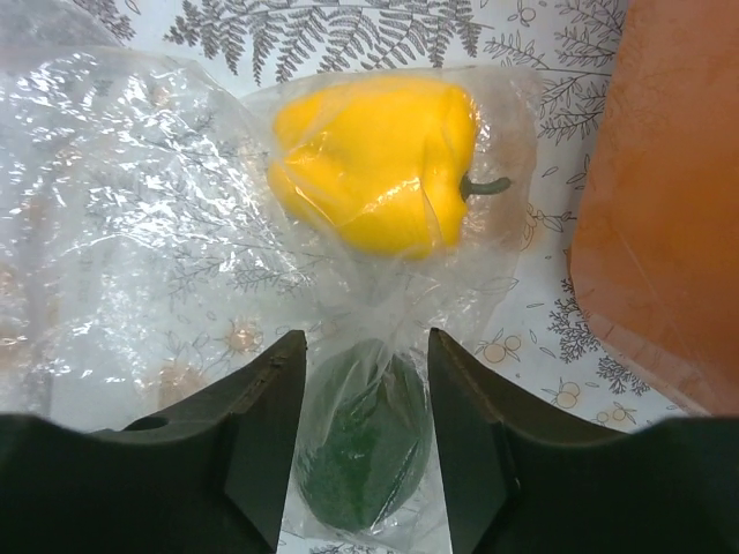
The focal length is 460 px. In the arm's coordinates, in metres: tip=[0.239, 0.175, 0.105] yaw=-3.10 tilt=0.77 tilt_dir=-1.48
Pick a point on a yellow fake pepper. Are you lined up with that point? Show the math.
Yellow fake pepper: pixel (373, 164)
Going straight down, the gripper lands at: (376, 300)
Offset right in the image ≈ 0.002 m
Offset up in the image ≈ 0.061 m
Image right, in the arm's axes = (cos(yaw), sin(yaw)) = (cos(-3.10), sin(-3.10)) = (-0.999, -0.042)
Image up, in the arm's axes = (-sin(yaw), cos(yaw)) = (0.042, -0.999)
Move = offset right × image right + offset up × image up = 0.002 × (-0.999, -0.042) + 0.061 × (0.042, -0.999) = (0.001, -0.061) m
New position = tip + move = (0.239, 0.175) + (0.001, -0.061) = (0.240, 0.114) m
Distance to move = √(0.001² + (-0.061)²) = 0.061 m
Lined up (within 0.02 m)? 0.061 ≥ 0.02, so no
